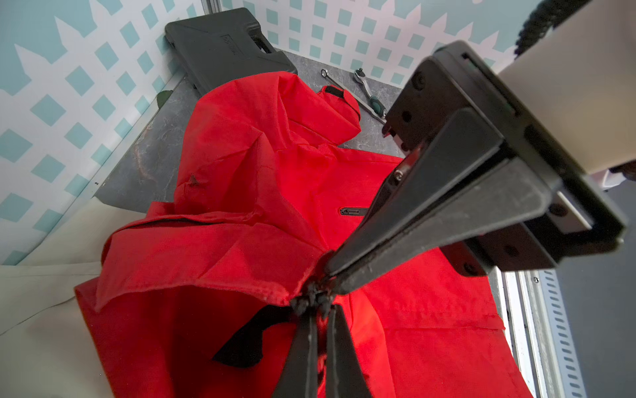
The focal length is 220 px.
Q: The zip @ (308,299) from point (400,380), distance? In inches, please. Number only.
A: 11.6
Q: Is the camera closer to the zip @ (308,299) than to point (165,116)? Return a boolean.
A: true
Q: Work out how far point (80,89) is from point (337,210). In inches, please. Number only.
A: 17.3
